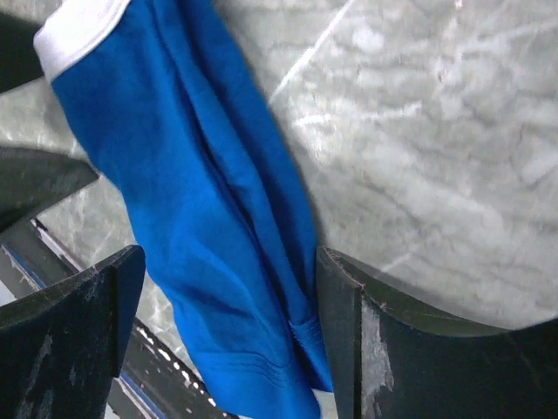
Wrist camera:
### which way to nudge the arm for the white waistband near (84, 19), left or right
Left.

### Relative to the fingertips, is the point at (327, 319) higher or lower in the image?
Lower.

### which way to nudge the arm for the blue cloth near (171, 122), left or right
Left.

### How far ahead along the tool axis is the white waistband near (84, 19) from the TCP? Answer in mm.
Around 66mm.

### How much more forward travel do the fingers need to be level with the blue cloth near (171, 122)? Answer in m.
Around 0.037m.

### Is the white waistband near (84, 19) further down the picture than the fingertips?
No.

